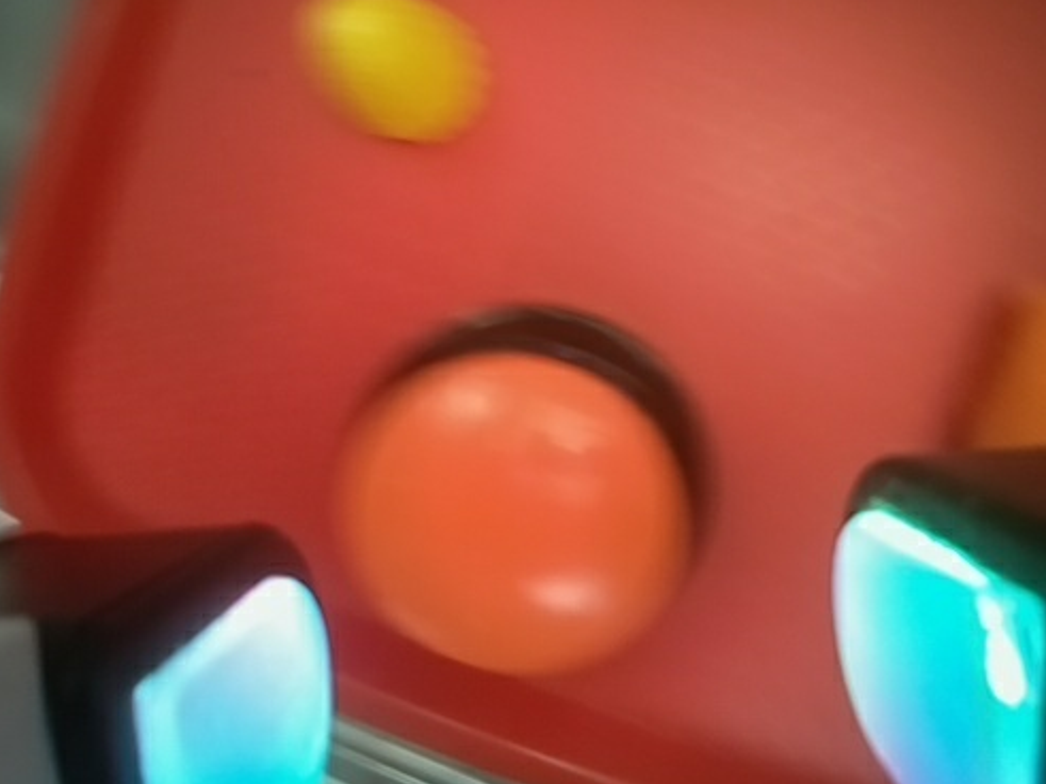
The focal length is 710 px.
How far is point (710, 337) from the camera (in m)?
0.185
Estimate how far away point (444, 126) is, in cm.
17.9
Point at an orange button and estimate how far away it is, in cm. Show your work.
Location: (512, 512)
Opposite edges: (443, 655), (585, 371)
Size in the image = sqrt((585 - 443)^2 + (655 - 371)^2) = 318 px
Actual size ≈ 7.6 cm
Depth = focal length * actual size / size in the image = 710 * 7.6 / 318 = 17.0 cm
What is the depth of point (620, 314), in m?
0.185
